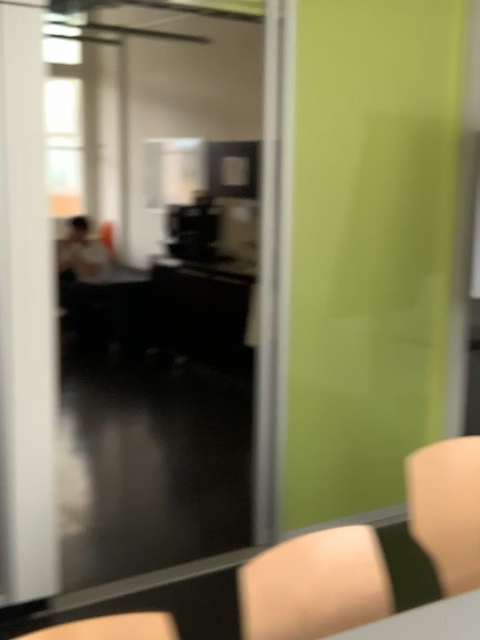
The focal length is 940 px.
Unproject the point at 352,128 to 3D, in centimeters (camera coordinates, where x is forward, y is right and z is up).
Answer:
(401, 48, 82)

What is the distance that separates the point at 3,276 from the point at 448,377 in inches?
84.5

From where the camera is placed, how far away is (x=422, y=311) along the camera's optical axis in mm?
4395

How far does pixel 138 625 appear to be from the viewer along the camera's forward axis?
1746 millimetres

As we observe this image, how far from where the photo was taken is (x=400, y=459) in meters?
4.45

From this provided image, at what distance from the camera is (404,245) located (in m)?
4.27

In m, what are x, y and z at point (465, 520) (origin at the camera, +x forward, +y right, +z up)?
(2.84, 0.69, -0.62)

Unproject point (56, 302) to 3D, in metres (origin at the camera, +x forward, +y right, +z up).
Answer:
(3.43, -0.66, 0.06)

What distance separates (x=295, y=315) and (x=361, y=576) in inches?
77.2

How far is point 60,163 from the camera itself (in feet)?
10.8

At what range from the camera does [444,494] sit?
2820 millimetres

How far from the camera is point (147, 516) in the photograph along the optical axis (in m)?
4.42

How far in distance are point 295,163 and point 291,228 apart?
0.27m

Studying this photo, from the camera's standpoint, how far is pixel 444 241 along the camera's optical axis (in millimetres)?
4377

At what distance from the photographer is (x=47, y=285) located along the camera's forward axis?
339 centimetres
